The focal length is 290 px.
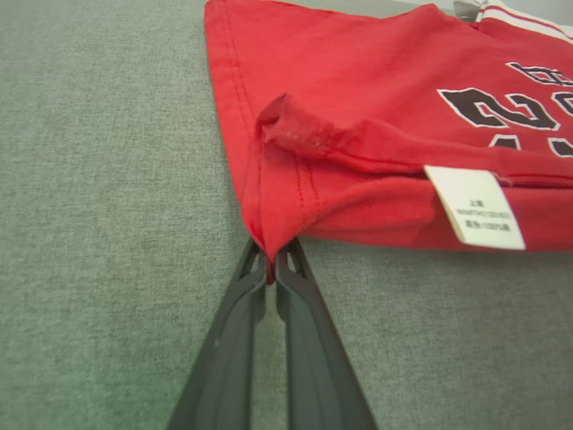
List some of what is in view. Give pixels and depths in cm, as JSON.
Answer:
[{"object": "garment", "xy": [363, 77], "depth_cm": 18.4}]

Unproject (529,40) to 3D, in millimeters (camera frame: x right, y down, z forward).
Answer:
(214, -153, 254)

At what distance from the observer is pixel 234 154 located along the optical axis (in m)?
0.126

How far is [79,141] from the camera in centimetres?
12.5

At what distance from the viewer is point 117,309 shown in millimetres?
98

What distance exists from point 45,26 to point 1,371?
0.216 metres

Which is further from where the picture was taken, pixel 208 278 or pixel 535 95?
pixel 535 95

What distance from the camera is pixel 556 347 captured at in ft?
0.402

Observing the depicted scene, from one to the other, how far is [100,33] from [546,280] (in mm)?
286

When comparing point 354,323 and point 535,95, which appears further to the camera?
point 535,95

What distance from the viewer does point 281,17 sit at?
209 mm

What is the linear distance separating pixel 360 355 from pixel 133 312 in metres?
0.082

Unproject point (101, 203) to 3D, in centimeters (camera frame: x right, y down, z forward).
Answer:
(-7.6, -0.5, 11.3)

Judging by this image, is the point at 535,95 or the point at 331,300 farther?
the point at 535,95

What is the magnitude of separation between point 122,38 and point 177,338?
18.8cm

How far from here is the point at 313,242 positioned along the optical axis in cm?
12.3

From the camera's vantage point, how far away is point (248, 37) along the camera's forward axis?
187 millimetres

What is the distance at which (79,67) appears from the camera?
15.3 centimetres
